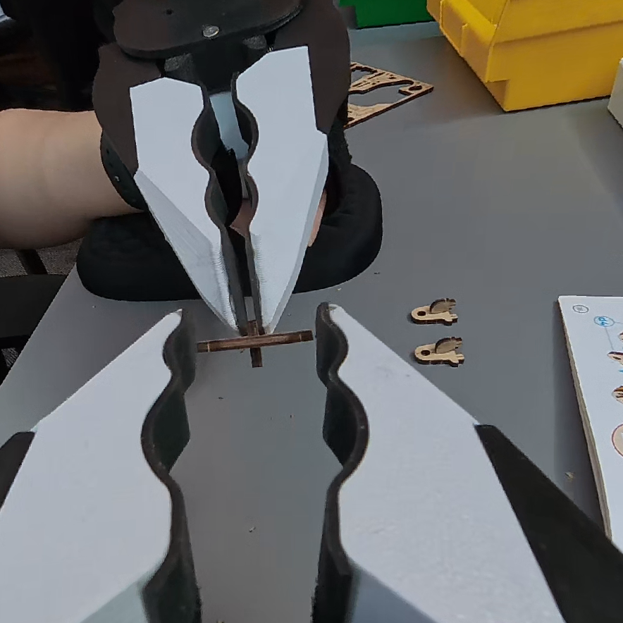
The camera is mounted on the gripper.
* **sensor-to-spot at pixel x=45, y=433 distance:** 0.088 meters
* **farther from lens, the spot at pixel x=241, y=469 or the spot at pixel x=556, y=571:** the spot at pixel x=241, y=469
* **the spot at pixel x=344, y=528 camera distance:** 0.075 meters
